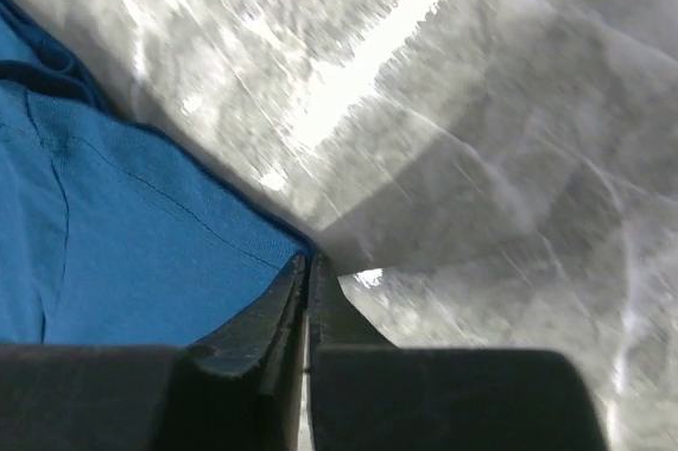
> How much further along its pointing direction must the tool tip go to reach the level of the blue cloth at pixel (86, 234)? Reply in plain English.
Projected onto the approach axis, the distance from the fingertips to the blue cloth at pixel (86, 234) comes to 1.6 inches.
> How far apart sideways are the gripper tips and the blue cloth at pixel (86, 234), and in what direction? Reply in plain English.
Measured sideways from the fingers, the position of the blue cloth at pixel (86, 234) is 4.0 inches left.
